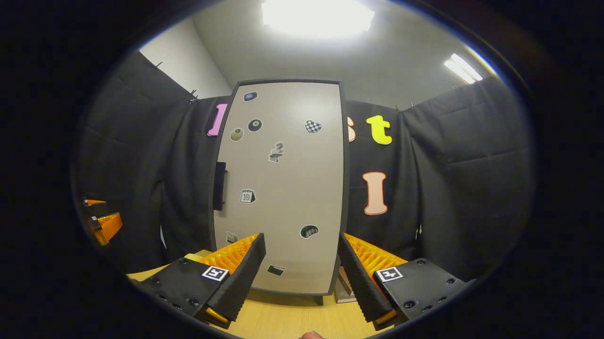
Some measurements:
> From where this photo was taken, how far away is the handle at (220, 186)? Roughly is fine.
~36 cm.
> From where this photo was taken, how far away is the spot at (312, 115)? Roughly is fine.
~40 cm.
> From where this photo was taken, how far away is the spot at (362, 109)? Roughly is fine.
~104 cm.
> From where this photo was taken, how far away is the spot at (237, 255)? Roughly is fine.
~10 cm.
> From where this photo was taken, how far away is the spot at (290, 197)? Roughly is fine.
~37 cm.
